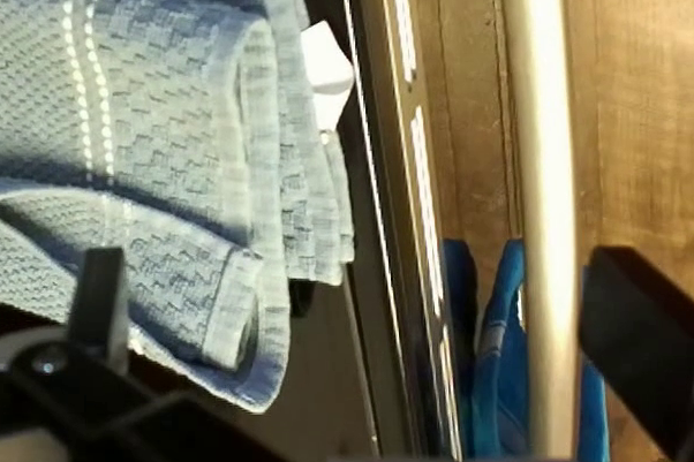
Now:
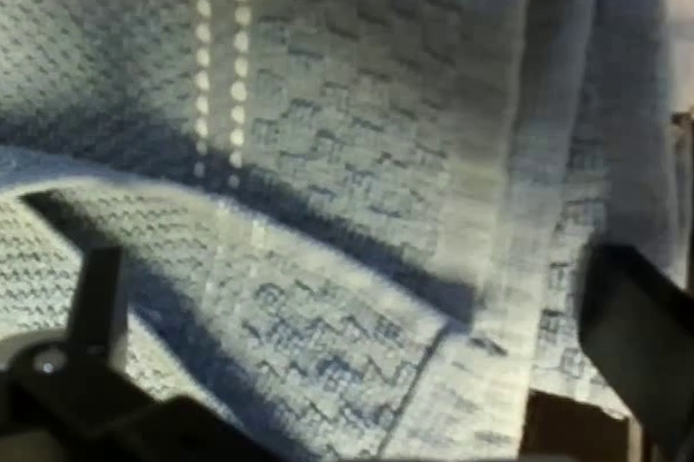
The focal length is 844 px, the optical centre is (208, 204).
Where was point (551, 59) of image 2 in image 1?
[257, 101]
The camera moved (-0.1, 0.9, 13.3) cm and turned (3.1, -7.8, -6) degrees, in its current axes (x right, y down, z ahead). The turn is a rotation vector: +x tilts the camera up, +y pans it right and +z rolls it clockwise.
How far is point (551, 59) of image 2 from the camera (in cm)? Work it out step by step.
In image 1: (257, 101)
Lens distortion: small
With the camera's turn undone = (257, 101) rotated by (-3.1, 7.8, 6) degrees = (382, 157)
Shift in x = 382 - 551 = -169 px
Pixels from centre = 382 - 208 = 174 px
Depth = (focal length * move right - pixels from centre * move ahead) / shift = (844 * (-0.1) - 174 * 13.3) / (-169) = (-84.4 - 2314.2) / (-169) = -2398.6 / (-169) = 14.2 cm
